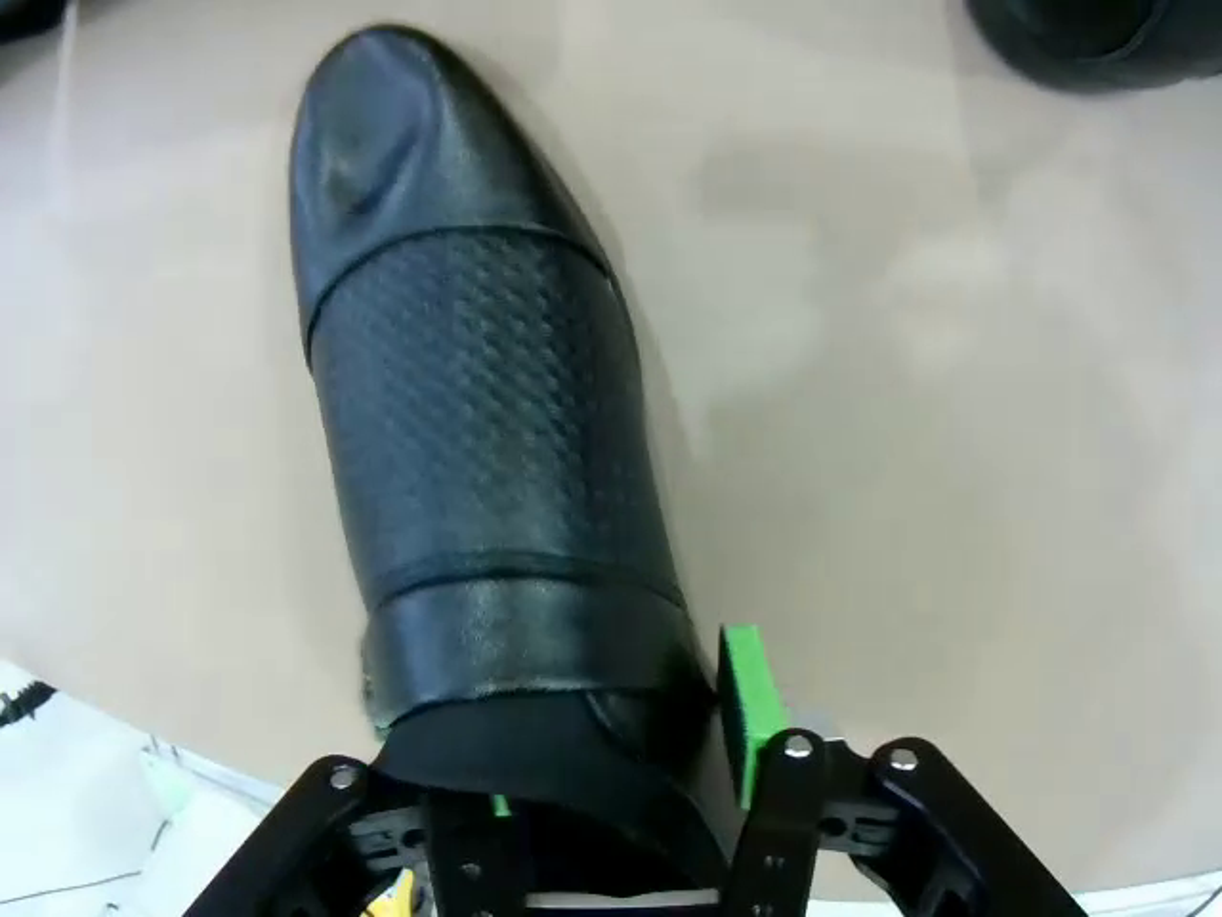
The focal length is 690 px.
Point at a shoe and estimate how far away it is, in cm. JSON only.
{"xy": [537, 679], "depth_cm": 11.0}
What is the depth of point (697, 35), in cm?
15.1
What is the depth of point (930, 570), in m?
0.182
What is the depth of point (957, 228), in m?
0.152
